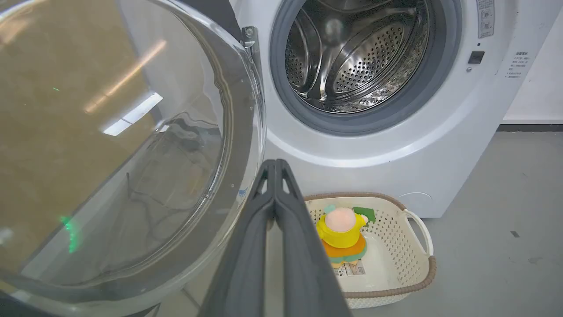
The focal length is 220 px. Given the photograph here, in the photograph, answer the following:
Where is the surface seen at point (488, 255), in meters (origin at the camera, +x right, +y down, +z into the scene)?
(0.570, 0.278, 0.556)

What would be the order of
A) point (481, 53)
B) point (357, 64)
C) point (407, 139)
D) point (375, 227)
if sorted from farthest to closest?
point (357, 64) → point (375, 227) → point (407, 139) → point (481, 53)

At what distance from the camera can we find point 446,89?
1.370ft

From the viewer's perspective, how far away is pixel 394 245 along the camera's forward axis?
1.798 feet

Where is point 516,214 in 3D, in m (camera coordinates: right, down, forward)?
(0.752, 0.194, 0.641)

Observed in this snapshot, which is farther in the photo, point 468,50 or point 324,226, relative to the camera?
point 324,226

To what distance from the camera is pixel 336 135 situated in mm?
504

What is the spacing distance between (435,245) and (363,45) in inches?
25.85

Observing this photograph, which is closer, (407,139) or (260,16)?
(260,16)

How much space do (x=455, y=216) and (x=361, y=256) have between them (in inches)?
14.36

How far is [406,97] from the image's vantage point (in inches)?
17.59

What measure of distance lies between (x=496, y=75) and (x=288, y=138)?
16.52 inches

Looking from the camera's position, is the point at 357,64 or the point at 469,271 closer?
the point at 469,271

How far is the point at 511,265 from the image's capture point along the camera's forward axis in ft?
1.730

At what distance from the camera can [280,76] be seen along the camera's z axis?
427mm

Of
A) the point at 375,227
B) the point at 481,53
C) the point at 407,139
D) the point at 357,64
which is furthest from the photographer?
the point at 357,64

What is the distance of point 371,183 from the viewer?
558 millimetres

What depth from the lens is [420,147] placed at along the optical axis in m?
0.483

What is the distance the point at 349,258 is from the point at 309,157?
277 mm

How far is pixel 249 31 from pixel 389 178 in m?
0.467

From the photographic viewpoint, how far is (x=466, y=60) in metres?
0.379

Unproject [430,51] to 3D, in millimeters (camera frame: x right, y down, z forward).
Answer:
(282, -191, 390)

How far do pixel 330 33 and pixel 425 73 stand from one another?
40.0 cm
